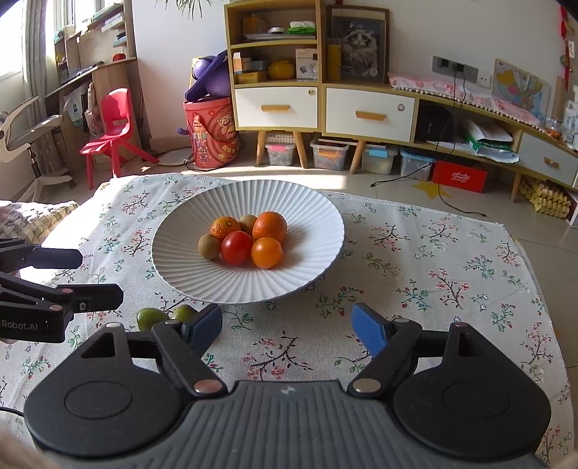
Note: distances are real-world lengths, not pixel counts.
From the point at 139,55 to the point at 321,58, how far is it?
46.35 inches

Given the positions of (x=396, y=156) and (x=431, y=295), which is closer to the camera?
(x=431, y=295)

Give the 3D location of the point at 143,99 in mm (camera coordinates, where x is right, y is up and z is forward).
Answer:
(-925, 941, 1364)

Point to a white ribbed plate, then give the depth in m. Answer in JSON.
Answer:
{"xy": [318, 224], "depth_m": 0.298}

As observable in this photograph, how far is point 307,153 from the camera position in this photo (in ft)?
3.938

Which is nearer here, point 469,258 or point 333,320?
point 333,320

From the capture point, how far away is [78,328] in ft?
0.723

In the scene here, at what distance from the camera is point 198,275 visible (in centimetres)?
25.4

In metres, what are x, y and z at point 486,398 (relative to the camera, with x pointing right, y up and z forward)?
(0.046, -0.036, 0.042)

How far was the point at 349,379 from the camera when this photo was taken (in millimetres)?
191

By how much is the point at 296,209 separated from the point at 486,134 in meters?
1.116

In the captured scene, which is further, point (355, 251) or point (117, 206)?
point (117, 206)

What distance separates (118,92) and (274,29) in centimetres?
88.1

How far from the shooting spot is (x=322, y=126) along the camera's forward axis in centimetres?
103.0

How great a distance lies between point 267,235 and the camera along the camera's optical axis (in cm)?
28.2

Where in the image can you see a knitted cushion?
(25, 220)

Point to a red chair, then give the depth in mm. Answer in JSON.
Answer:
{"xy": [112, 126], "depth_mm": 1207}

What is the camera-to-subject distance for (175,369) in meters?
0.061

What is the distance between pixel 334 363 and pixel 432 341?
0.143m

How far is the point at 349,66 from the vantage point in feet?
3.338

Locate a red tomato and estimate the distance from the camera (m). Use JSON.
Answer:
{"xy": [237, 248], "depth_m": 0.270}
